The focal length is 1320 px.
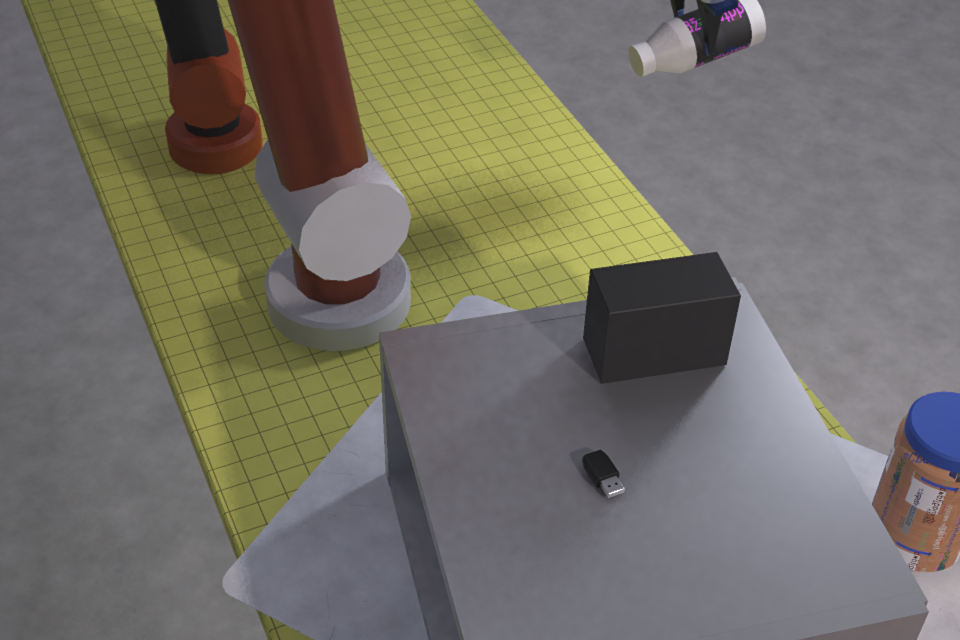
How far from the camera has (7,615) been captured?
2047 millimetres

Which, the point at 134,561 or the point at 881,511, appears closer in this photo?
the point at 881,511

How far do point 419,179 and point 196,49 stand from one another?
262mm

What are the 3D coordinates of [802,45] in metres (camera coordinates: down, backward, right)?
(-0.688, -3.300, 0.808)

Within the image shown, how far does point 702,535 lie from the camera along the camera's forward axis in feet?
2.80

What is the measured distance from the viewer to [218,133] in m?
1.38

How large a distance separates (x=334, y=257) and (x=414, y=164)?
30.5cm

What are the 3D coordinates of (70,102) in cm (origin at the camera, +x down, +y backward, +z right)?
(-24.4, -148.0, -46.0)

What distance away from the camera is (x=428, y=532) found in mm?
1034

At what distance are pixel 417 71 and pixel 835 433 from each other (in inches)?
26.59

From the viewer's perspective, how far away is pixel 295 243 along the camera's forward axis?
111.0 centimetres

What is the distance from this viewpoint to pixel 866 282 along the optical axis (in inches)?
104.40

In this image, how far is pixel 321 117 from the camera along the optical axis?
105.0cm

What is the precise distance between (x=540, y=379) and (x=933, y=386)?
5.550 feet

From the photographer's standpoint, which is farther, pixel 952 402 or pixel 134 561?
pixel 134 561

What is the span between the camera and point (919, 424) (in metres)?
0.96
